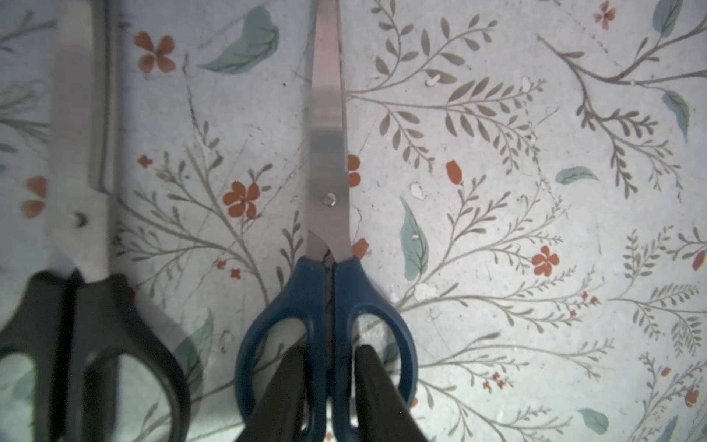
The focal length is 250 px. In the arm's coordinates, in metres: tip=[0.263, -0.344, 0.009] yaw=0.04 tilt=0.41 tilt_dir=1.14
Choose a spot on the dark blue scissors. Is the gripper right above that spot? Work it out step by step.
Dark blue scissors: at (329, 153)
Spot straight below the gripper: (340, 358)
Error right in the image: about -0.003 m
Error up in the image: about 0.073 m
Image right, in the arm's axes = (cos(yaw), sin(yaw)) = (cos(0.04), sin(0.04)) = (0.999, 0.040)
Image up, in the arm's axes = (-sin(yaw), cos(yaw)) = (-0.040, 0.999)
Move = error right * image right + error up * image up = -0.003 * (0.999, 0.040) + 0.073 * (-0.040, 0.999) = (-0.006, 0.073) m
Goal = tip + move = (0.263, -0.344) + (-0.006, 0.073) = (0.257, -0.271) m
Length of the move = sqrt((-0.006)^2 + 0.073^2) = 0.073 m
Lined up (within 0.02 m)? 0.073 >= 0.02, so no
